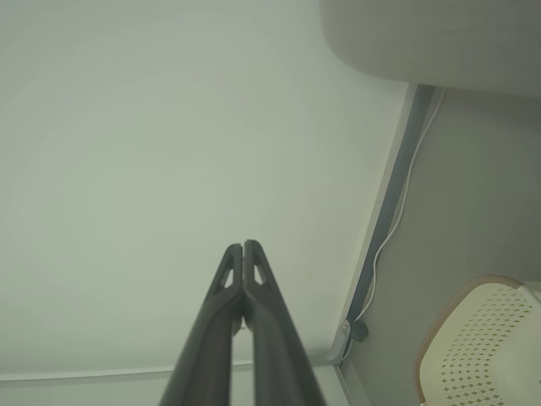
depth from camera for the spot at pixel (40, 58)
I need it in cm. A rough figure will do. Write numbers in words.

forty-eight centimetres

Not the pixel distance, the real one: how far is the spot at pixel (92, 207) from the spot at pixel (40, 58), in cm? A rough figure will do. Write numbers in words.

thirty-one centimetres

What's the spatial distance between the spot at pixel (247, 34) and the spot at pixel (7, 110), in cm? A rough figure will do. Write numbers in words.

forty-nine centimetres

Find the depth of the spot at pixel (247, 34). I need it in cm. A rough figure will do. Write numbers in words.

fifty-six centimetres

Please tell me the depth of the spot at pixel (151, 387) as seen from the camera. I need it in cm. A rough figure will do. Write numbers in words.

eighty-five centimetres

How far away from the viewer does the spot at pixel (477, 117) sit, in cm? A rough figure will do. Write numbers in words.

fifty-eight centimetres

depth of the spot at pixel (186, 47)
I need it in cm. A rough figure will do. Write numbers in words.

fifty-four centimetres

